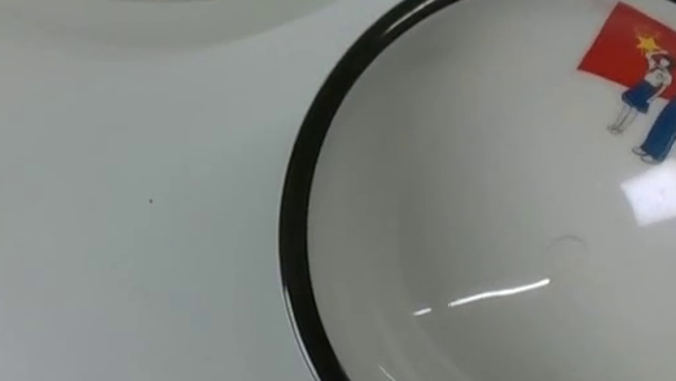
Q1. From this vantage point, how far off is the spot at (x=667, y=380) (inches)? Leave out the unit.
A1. 10.0

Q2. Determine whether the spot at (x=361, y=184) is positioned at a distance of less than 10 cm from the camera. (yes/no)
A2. No

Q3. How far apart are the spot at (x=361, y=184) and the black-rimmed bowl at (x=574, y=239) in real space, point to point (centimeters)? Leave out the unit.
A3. 6.0

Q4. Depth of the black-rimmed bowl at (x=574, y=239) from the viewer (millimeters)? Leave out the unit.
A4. 276

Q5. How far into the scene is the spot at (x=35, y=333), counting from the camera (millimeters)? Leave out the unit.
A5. 278

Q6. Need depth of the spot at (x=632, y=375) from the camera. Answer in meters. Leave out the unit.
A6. 0.263

